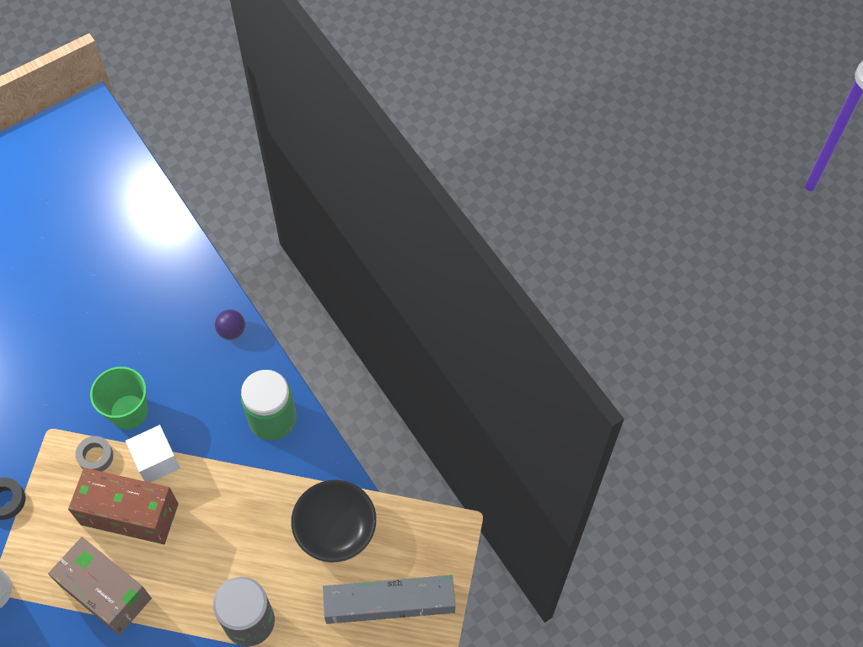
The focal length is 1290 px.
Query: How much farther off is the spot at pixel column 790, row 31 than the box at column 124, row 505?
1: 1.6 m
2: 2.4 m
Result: 1
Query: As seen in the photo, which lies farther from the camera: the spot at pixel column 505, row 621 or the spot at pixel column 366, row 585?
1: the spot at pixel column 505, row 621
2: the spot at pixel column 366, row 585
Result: 1
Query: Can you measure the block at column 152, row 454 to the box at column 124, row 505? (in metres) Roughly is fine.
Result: 0.1 m.
